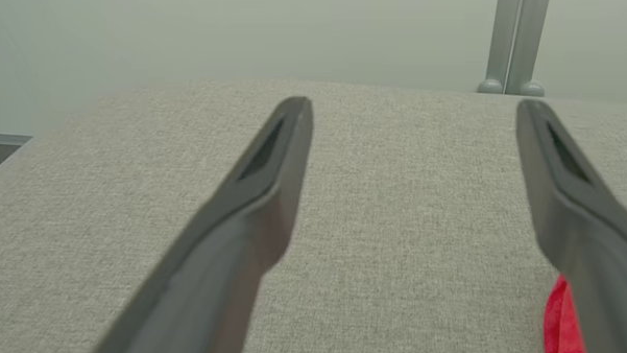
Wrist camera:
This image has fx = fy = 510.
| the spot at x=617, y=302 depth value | 2.5 in |
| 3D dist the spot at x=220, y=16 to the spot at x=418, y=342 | 25.3 in |
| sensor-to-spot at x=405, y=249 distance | 11.9 in |
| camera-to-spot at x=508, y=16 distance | 27.5 in |
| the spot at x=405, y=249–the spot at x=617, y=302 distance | 9.4 in |
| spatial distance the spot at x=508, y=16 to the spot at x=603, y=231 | 28.1 in |
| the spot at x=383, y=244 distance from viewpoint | 12.0 in |
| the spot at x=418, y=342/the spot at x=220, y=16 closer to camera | the spot at x=418, y=342 |
